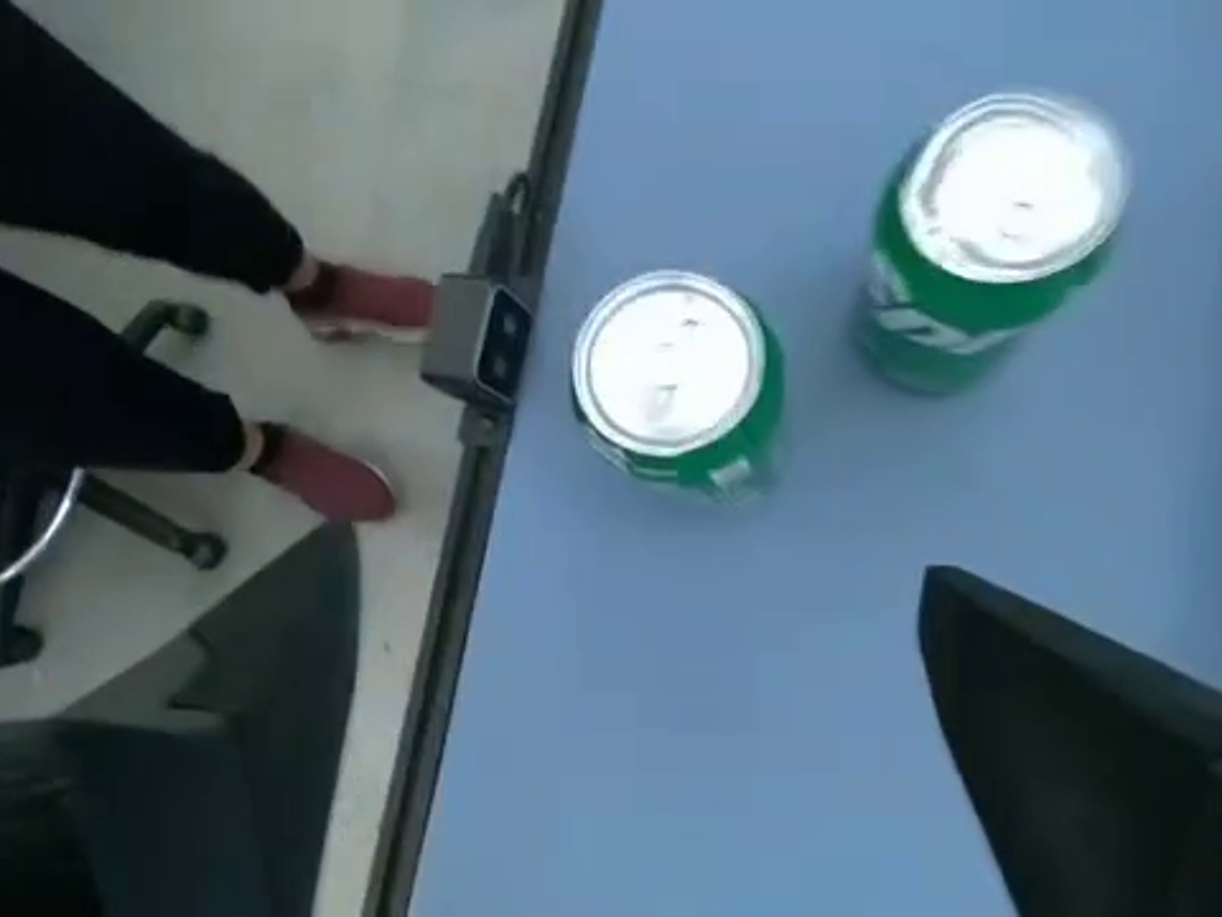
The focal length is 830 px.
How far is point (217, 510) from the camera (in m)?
1.273
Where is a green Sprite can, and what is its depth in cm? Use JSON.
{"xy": [999, 205], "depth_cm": 21.1}
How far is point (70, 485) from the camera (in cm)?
124.0
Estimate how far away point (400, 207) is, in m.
1.282
